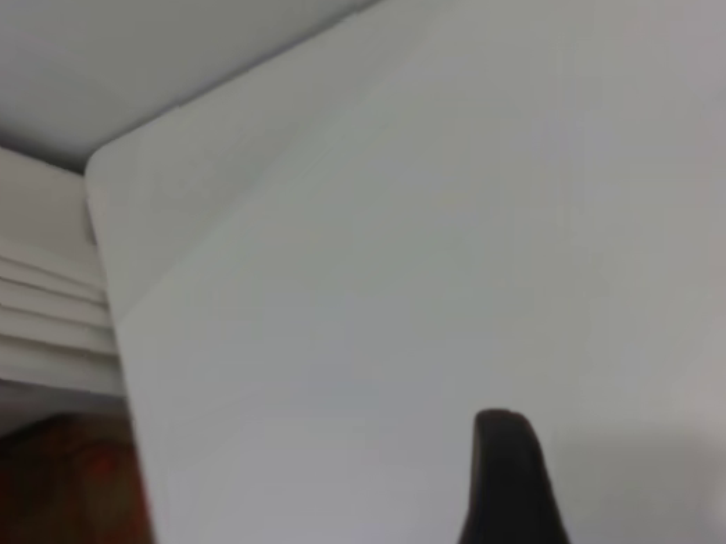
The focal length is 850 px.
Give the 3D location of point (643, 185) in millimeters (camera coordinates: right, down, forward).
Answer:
(207, -64, 629)

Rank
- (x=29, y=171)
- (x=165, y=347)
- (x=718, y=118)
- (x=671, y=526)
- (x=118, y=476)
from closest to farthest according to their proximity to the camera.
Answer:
(x=671, y=526) → (x=718, y=118) → (x=165, y=347) → (x=29, y=171) → (x=118, y=476)

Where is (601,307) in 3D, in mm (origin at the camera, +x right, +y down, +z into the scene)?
(175, 26, 623)

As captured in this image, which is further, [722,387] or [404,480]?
[404,480]

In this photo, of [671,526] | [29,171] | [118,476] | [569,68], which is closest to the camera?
[671,526]

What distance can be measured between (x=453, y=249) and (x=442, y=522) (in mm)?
209

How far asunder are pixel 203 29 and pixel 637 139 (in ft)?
1.222

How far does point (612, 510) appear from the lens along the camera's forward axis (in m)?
0.595

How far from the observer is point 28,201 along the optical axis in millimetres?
786

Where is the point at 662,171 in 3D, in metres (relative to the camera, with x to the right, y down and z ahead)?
(0.220, -0.074, 0.626)

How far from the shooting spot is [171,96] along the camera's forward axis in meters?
0.806

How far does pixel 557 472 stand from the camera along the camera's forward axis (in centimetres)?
61.2

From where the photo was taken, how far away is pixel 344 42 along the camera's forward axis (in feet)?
2.446

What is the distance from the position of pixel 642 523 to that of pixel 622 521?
13 millimetres

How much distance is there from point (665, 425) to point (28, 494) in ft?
5.234

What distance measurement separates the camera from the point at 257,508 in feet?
2.253

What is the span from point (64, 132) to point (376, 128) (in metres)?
0.317

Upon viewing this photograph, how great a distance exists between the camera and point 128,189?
2.608 ft

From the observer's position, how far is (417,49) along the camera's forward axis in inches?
28.28

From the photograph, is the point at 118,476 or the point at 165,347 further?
the point at 118,476

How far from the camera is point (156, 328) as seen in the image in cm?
75.3

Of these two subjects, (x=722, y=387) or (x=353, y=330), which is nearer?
(x=722, y=387)

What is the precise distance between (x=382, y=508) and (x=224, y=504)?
137 millimetres
